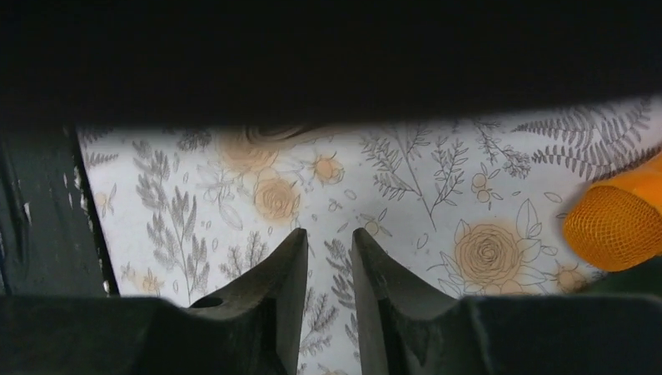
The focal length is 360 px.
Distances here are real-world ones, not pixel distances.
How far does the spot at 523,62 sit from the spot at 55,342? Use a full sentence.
The segment joining the spot at 55,342 and the spot at 523,62 has a length of 28.3 cm.
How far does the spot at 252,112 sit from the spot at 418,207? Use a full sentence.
The segment joining the spot at 418,207 and the spot at 252,112 has a length of 12.5 cm.
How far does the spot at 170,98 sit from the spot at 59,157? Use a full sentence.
The segment joining the spot at 59,157 and the spot at 170,98 has a length of 8.3 cm.
